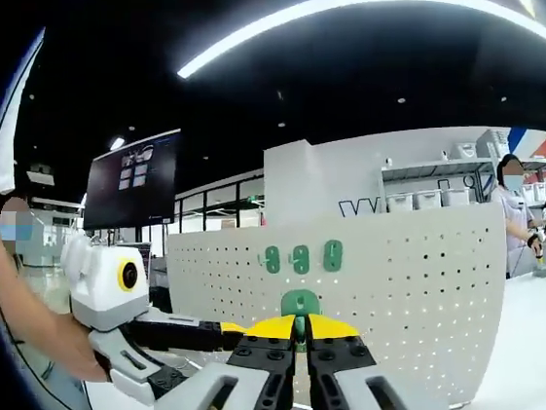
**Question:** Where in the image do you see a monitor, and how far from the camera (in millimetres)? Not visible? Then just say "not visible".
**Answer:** column 131, row 179, 674 millimetres

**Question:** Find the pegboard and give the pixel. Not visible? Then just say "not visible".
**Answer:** column 413, row 291

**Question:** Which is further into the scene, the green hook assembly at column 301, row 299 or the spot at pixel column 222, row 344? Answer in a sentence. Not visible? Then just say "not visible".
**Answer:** The spot at pixel column 222, row 344 lies farther out.

